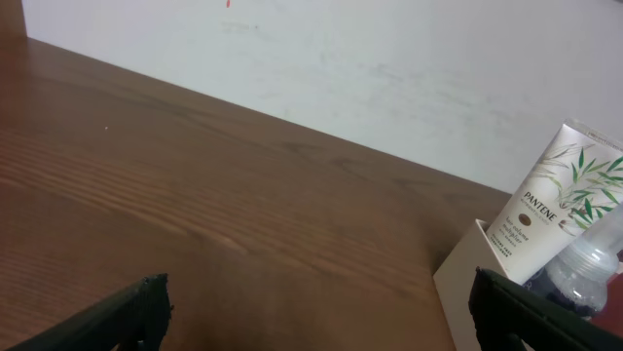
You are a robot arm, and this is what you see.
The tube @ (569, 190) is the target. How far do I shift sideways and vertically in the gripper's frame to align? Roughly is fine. 20cm to the right and 5cm down
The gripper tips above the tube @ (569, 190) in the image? no
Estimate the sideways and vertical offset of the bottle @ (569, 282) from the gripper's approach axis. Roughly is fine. 21cm to the right and 12cm down
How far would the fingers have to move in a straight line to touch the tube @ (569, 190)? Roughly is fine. approx. 25cm
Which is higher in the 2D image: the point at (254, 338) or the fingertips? the fingertips
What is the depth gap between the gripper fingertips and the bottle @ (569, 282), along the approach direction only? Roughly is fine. approx. 13cm
